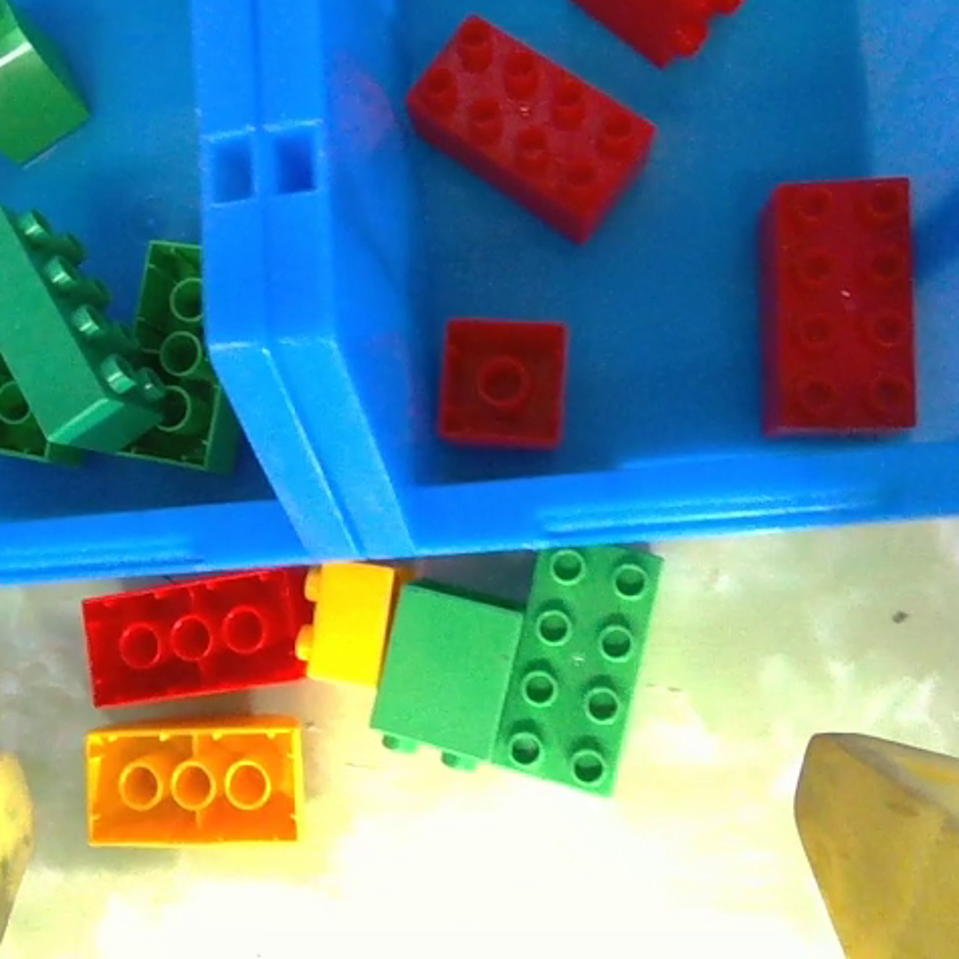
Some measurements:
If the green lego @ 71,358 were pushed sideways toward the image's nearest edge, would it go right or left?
Left.
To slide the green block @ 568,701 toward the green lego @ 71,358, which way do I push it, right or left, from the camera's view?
Left.
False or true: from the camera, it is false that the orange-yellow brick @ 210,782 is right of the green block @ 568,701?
True.
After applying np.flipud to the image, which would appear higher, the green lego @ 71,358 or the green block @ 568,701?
The green block.
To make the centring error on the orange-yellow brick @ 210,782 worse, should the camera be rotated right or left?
Right.
